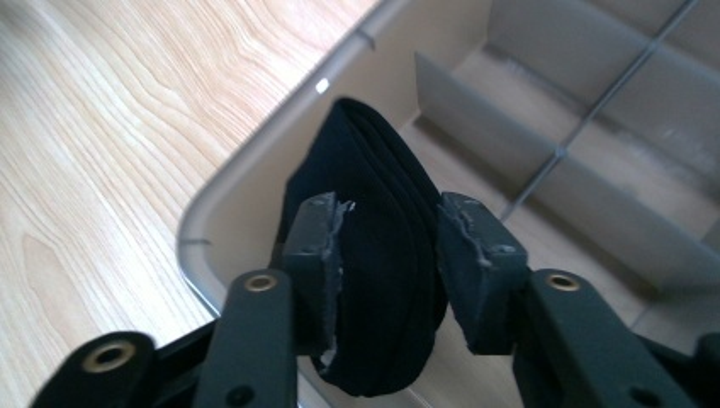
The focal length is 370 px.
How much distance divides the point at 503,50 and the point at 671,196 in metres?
0.11

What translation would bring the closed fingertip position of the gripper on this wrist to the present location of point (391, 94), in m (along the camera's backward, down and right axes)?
(-0.057, -0.057, 0.006)

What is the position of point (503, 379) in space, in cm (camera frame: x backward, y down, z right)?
(-16.8, 8.1, 6.6)

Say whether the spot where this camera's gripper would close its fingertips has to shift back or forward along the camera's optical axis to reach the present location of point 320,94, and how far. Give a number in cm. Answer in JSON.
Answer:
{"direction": "forward", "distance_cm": 1.8}

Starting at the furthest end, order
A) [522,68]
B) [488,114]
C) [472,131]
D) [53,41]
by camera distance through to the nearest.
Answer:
[53,41], [522,68], [472,131], [488,114]

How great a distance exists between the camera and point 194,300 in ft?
0.67

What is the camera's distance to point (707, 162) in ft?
0.56

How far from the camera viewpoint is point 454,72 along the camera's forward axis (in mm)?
208

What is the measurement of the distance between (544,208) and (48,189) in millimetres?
298

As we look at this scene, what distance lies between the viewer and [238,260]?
136 millimetres

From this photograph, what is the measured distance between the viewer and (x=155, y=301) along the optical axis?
8.13 inches

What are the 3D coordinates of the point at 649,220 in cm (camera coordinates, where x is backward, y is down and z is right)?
(-13.5, 0.6, 10.7)

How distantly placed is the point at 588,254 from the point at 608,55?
9.2 cm

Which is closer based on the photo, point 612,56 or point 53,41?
point 612,56

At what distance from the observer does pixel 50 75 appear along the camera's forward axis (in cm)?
26.0

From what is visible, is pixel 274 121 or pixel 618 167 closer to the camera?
pixel 274 121

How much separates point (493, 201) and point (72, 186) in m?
0.26

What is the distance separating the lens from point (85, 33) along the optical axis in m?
0.27

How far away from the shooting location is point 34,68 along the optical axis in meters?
0.26

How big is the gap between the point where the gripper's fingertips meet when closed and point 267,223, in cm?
6.0

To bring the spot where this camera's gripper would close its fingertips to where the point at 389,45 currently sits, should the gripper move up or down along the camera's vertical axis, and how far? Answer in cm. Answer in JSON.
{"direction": "up", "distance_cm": 6.8}

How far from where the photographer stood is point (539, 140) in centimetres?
14.3

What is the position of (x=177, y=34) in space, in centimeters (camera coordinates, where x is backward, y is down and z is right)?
(-25.1, -11.5, -12.4)

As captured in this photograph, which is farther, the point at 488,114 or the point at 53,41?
the point at 53,41

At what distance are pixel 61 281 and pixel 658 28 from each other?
0.36 m

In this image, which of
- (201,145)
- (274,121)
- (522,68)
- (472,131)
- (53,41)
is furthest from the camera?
(53,41)
